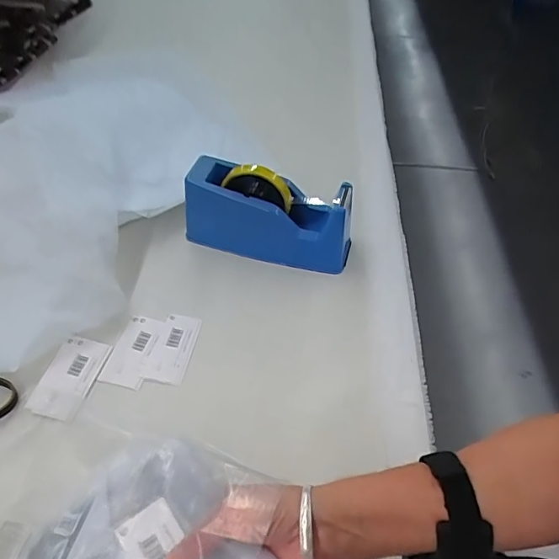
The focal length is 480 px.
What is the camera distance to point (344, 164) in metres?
1.37

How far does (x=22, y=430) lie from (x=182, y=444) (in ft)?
0.58

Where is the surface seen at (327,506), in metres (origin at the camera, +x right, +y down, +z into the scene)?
(0.033, 0.156, 0.327)

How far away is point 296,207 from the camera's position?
0.56m

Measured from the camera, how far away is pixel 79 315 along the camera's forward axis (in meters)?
0.49

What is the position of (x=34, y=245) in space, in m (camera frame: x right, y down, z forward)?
(-0.265, -0.037, 0.515)

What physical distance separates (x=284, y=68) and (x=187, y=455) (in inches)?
33.68

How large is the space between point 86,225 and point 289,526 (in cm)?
37.8

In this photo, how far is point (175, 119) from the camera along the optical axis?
3.923 ft

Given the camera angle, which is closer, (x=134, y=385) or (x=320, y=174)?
(x=134, y=385)

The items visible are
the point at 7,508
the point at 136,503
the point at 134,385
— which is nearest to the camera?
the point at 136,503

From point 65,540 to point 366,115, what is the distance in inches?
40.49

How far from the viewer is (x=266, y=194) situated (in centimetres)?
56.8

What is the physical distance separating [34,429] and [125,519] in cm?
15.0

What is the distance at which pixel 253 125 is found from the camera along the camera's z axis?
1.28m

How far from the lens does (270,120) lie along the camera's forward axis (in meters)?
1.24

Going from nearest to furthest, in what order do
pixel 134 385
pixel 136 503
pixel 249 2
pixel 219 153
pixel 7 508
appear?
pixel 136 503 → pixel 7 508 → pixel 134 385 → pixel 249 2 → pixel 219 153

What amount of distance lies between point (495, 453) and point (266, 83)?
953mm

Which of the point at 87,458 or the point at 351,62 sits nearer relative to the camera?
the point at 87,458

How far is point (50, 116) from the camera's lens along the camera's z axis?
2.031 feet

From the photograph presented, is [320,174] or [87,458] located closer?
[87,458]

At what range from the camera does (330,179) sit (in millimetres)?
1460

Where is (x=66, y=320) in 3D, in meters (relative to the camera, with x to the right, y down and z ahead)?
(-0.220, 0.042, 0.490)
